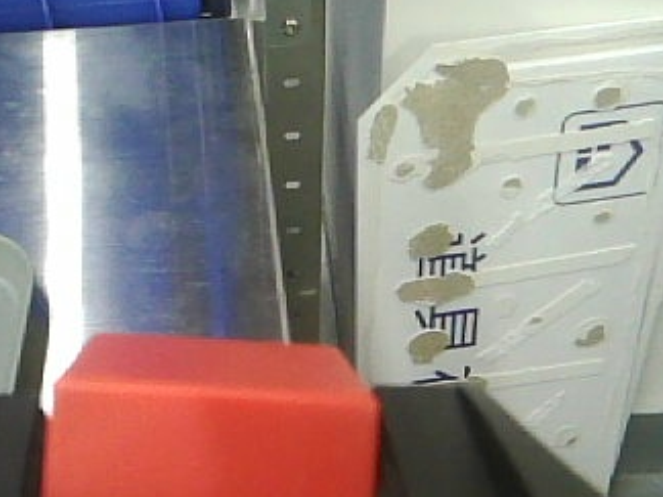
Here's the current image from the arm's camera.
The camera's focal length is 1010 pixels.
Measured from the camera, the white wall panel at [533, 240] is 0.97 metres away.
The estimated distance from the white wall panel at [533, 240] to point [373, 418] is 0.89 metres.
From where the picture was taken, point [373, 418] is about 0.10 metres away.
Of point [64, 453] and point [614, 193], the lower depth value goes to point [64, 453].
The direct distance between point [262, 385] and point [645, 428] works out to 1.21 metres.
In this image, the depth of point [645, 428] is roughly 1.23 metres.
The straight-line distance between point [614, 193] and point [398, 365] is 0.27 metres.
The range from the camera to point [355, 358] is 1.04 metres.
